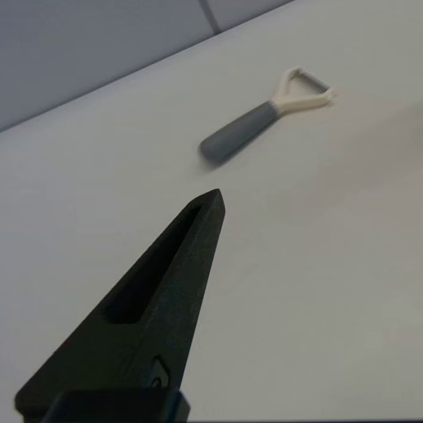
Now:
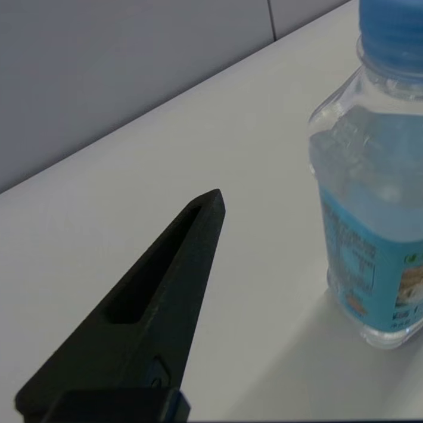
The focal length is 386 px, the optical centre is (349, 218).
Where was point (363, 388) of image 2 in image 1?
out of view
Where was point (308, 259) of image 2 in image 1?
out of view
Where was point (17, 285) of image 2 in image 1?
[322, 35]
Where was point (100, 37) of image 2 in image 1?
out of view
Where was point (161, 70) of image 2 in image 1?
out of view
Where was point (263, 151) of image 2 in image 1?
out of view
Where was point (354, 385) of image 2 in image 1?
out of view
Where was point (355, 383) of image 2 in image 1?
out of view
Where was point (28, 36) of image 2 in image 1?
out of view
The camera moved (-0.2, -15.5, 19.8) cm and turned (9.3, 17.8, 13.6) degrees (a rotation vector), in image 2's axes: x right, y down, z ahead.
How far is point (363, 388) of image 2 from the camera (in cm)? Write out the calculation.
Match in image 1: out of view, so can't triangulate
Depth ≈ 19.9 cm
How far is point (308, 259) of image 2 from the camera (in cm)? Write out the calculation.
Match in image 1: out of view, so can't triangulate
Depth ≈ 24.8 cm
